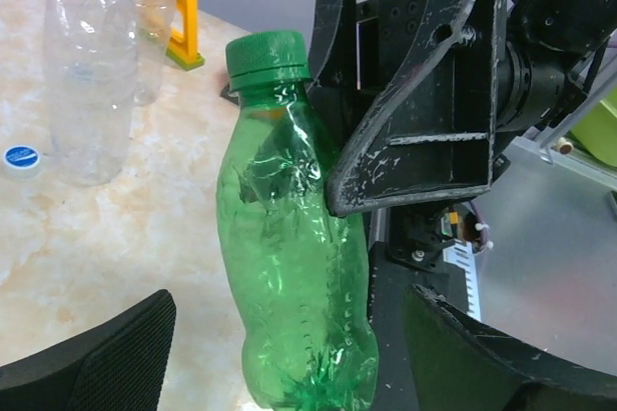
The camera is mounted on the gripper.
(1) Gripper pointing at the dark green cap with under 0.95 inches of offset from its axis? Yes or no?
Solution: no
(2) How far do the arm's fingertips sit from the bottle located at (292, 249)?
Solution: 0.7 inches
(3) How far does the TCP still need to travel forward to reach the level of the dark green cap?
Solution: 2.5 inches
